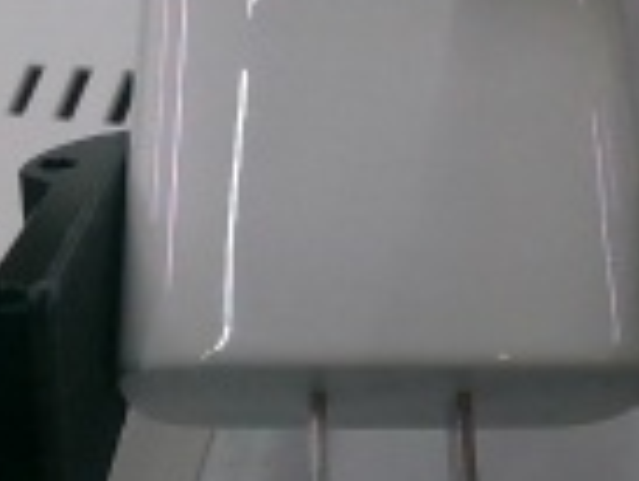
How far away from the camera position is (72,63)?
22.1cm

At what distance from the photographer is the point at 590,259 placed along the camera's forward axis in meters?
0.093

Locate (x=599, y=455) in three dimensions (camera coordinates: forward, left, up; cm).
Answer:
(17.5, -4.7, -3.6)

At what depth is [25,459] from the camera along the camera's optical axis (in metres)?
0.075

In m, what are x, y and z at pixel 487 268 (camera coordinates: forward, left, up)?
(0.093, -0.015, -0.002)

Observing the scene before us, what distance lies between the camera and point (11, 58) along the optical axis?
0.755 ft

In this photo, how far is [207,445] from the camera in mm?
202

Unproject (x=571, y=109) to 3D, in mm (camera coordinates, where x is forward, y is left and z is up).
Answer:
(97, -24, 13)

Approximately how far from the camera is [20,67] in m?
0.227

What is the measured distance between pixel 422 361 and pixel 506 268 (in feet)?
0.039

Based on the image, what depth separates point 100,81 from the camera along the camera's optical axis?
0.215m

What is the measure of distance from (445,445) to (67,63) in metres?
0.115

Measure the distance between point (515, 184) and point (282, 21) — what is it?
0.027m

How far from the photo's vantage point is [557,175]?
0.096m

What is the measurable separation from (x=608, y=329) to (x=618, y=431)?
9.2cm

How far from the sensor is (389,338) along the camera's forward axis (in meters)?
0.090
